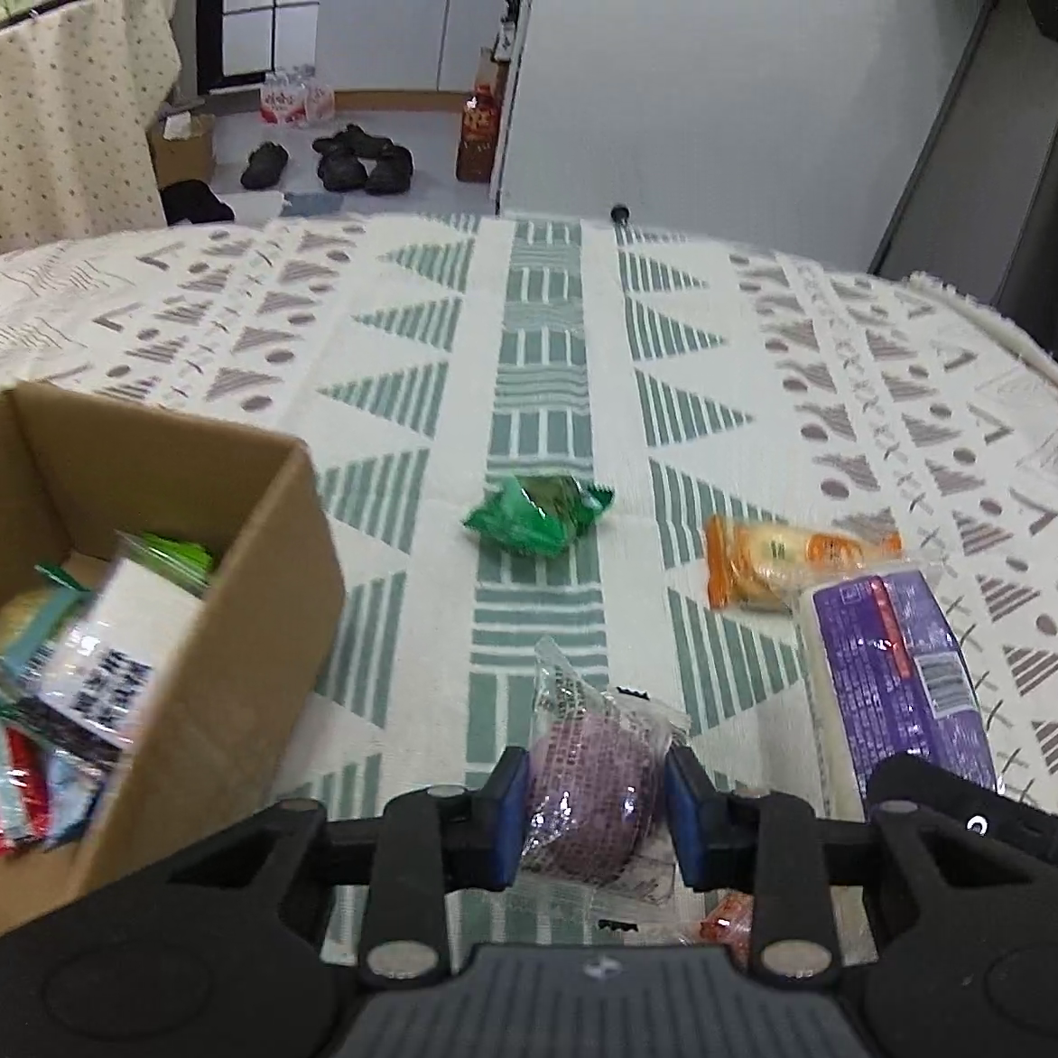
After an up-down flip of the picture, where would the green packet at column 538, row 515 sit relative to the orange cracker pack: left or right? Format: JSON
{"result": "left"}

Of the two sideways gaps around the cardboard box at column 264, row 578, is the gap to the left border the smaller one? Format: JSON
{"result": "yes"}

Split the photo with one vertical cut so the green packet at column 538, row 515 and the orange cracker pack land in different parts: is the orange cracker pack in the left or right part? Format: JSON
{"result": "right"}

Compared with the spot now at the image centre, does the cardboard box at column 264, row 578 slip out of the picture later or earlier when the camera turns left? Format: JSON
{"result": "later"}

